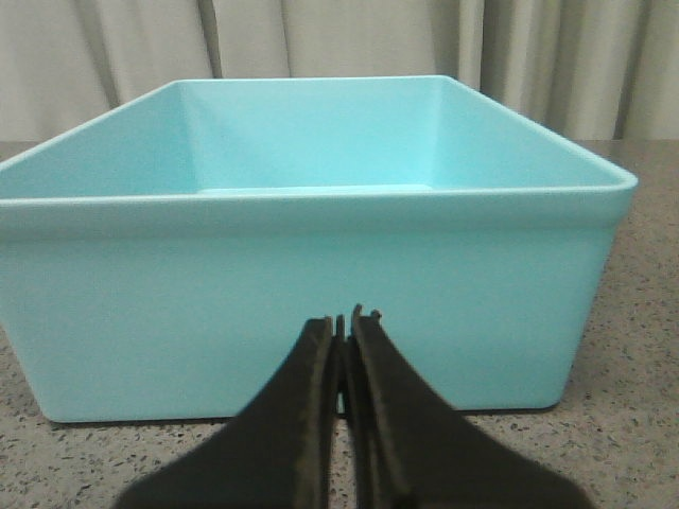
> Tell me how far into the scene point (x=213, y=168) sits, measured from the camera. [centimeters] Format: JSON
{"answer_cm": 47.9}
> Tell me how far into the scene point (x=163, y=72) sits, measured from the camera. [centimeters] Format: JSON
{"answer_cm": 64.1}
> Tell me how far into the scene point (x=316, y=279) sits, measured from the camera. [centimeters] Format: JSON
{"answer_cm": 18.5}
